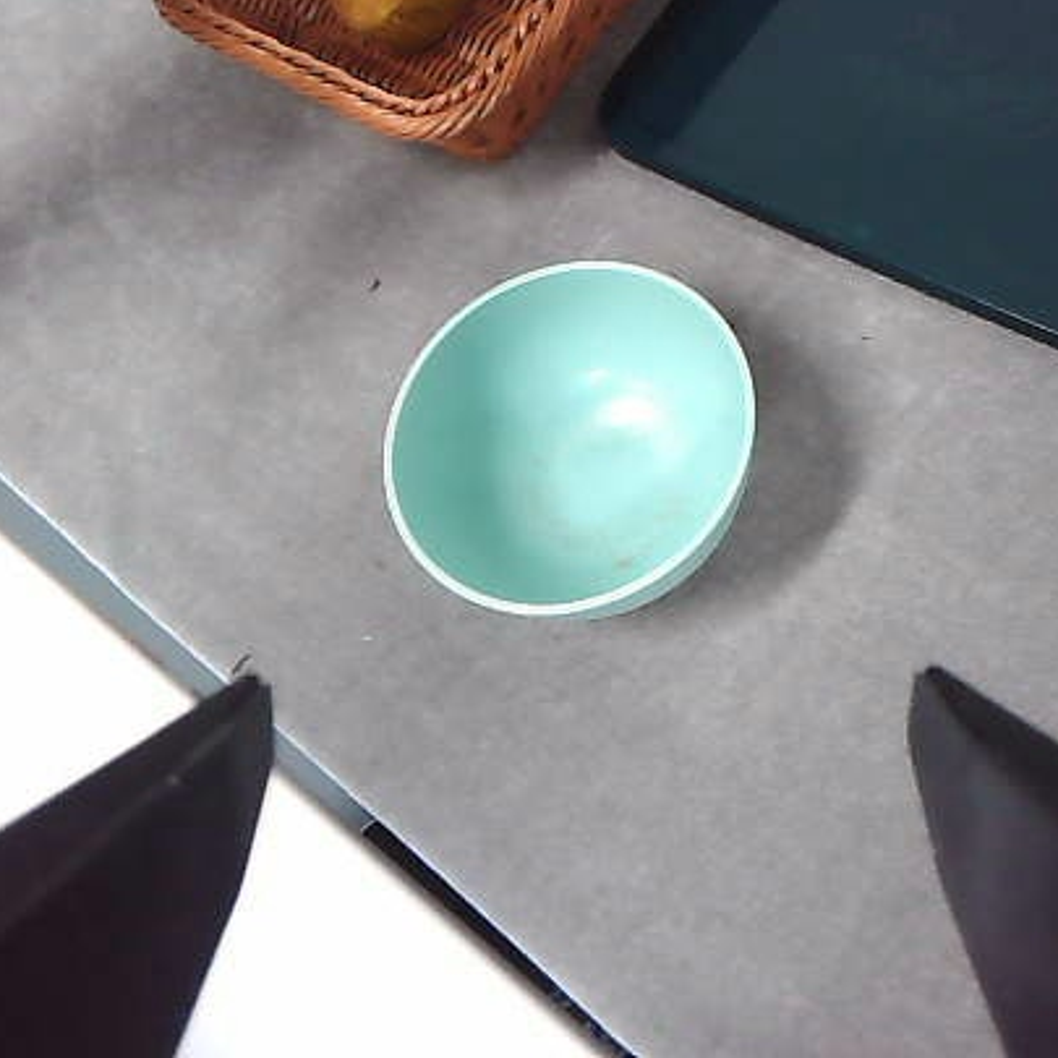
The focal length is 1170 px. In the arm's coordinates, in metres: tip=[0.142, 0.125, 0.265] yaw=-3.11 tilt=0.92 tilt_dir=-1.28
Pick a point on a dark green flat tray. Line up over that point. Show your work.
Dark green flat tray: at (1017, 108)
Going straight down, the gripper lands at: (863, 947)
Error right in the image ~ 0.084 m
Error up in the image ~ 0.275 m
Image right, in the arm's axes = (cos(yaw), sin(yaw)) = (cos(-3.11), sin(-3.11)) = (-1.000, -0.032)
Image up, in the arm's axes = (-sin(yaw), cos(yaw)) = (0.032, -1.000)
Move = error right * image right + error up * image up = 0.084 * (-1.000, -0.032) + 0.275 * (0.032, -1.000) = (-0.075, -0.278) m
Target = tip + move = (0.142, 0.125) + (-0.075, -0.278) = (0.067, -0.153) m
Length of the move = sqrt((-0.075)**2 + (-0.278)**2) = 0.288 m
Lined up already (within 0.02 m)? 0.288 >= 0.02, so no
